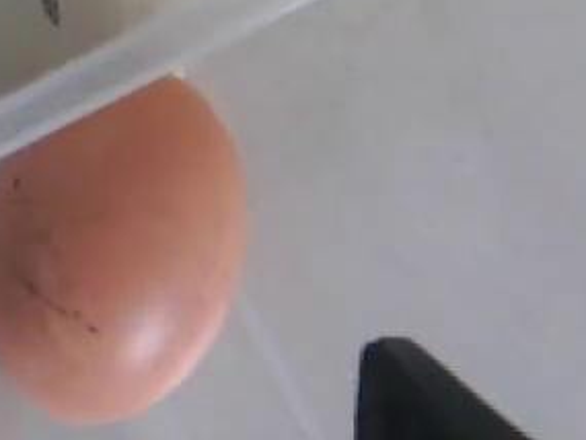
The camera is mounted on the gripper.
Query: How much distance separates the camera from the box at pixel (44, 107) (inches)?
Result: About 6.9 in
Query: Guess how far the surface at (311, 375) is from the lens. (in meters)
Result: About 0.203 m
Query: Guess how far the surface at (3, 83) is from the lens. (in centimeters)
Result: About 17.4 cm
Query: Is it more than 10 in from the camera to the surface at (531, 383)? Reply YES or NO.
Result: NO
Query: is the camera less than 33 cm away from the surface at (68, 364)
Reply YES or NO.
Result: YES
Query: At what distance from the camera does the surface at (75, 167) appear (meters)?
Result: About 0.139 m
